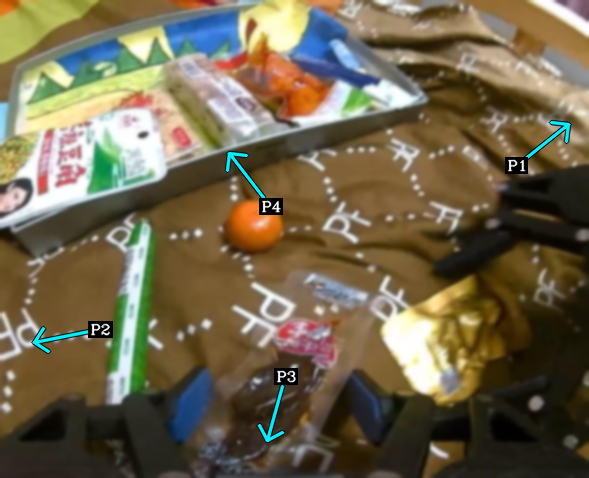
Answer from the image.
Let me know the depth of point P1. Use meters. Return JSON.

{"answer_m": 0.284}

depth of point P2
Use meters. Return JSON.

{"answer_m": 0.144}

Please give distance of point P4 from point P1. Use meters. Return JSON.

{"answer_m": 0.342}

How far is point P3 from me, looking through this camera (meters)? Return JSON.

{"answer_m": 0.121}

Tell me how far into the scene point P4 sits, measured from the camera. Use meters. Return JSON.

{"answer_m": 0.231}

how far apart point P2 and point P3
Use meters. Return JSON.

{"answer_m": 0.130}

